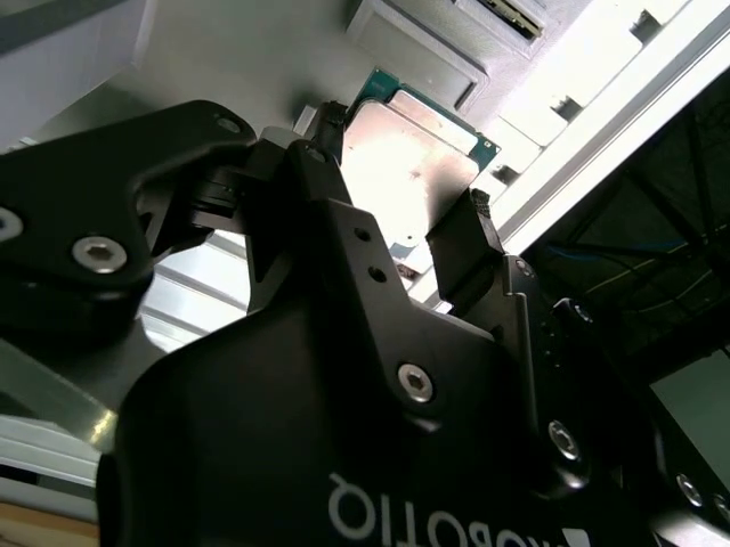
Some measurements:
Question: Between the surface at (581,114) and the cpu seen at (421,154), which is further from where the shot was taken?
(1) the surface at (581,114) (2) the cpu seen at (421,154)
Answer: (1) the surface at (581,114)

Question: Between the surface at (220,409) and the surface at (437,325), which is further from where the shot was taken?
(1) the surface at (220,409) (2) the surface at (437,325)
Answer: (2) the surface at (437,325)

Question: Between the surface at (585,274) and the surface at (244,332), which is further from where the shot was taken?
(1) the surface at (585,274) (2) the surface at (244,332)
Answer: (1) the surface at (585,274)

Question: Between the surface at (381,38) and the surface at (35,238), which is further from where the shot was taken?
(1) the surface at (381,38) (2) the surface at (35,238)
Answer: (1) the surface at (381,38)

